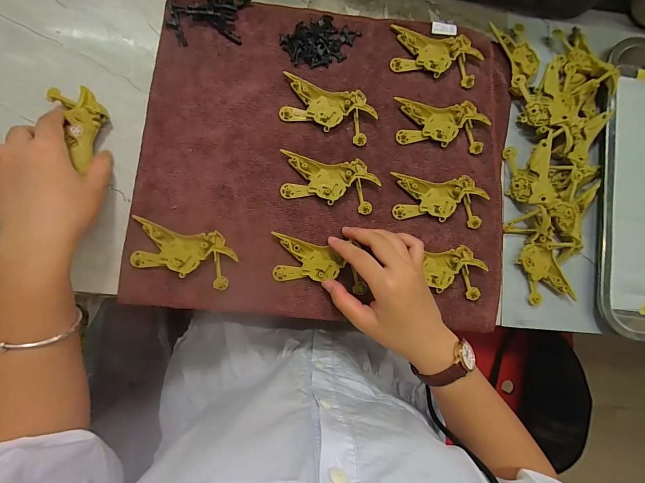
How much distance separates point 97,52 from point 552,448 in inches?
35.78

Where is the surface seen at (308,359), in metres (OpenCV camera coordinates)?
(-0.016, 0.135, 0.356)

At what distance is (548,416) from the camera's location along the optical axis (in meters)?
0.57

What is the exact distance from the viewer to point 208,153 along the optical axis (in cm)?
32.5

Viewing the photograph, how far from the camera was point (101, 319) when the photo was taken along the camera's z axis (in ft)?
1.33

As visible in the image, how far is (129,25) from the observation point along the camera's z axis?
33.6cm

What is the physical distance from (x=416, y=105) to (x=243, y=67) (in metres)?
0.19

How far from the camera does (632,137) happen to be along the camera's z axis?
0.39 metres

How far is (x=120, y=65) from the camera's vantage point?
13.08 inches

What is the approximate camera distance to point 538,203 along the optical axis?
1.084ft

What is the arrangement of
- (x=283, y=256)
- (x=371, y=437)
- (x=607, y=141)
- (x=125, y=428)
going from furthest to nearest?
(x=125, y=428) → (x=607, y=141) → (x=283, y=256) → (x=371, y=437)

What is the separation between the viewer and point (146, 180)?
1.038 ft

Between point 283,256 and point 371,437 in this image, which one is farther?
point 283,256

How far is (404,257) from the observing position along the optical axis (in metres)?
0.29

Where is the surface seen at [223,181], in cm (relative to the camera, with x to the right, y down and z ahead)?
(-10.3, -6.2, 32.6)

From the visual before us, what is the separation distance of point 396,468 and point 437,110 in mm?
333

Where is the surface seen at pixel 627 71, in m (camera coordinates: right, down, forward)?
(0.374, -0.209, 0.382)

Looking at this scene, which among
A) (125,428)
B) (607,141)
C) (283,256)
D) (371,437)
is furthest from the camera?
(125,428)

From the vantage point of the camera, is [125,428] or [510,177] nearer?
[510,177]

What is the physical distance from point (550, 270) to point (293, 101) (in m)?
0.34

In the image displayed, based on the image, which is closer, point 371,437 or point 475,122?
point 371,437

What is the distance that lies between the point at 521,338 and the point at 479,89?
50.9 centimetres

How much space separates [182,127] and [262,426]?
0.29 meters
